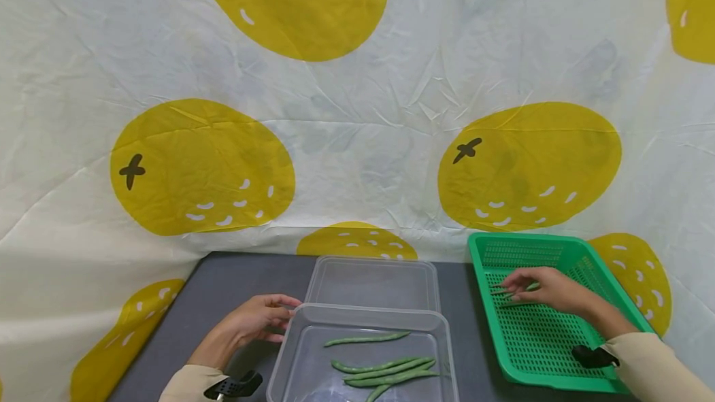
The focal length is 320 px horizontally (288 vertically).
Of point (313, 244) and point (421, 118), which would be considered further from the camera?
point (313, 244)

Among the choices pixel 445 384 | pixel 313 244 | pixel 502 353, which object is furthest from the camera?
pixel 313 244

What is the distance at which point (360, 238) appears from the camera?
0.76m

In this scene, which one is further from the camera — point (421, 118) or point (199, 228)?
point (199, 228)

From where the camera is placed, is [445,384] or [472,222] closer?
[445,384]

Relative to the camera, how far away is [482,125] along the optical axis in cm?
55.1

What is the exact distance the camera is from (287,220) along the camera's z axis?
2.412 feet

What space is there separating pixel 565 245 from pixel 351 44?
629mm

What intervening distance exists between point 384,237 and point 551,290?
1.178 ft

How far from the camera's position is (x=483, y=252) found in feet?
2.36

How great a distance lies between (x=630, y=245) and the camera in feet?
2.20

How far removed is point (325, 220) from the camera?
0.73 m

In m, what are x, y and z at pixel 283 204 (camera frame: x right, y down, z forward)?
(-0.162, 0.009, 0.706)

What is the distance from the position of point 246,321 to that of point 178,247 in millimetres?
300

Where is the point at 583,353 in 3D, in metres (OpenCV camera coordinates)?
(0.337, 0.252, 0.457)

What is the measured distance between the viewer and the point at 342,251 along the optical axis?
78.6 centimetres

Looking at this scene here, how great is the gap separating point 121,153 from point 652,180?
933 mm

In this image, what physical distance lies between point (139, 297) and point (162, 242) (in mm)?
119

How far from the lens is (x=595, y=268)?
636mm

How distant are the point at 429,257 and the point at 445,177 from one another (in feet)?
0.80

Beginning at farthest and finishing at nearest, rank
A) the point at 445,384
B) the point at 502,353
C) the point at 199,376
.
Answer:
the point at 445,384
the point at 502,353
the point at 199,376

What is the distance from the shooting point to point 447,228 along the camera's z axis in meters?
0.71

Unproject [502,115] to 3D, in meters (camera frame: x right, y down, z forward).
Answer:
(0.246, -0.160, 0.534)
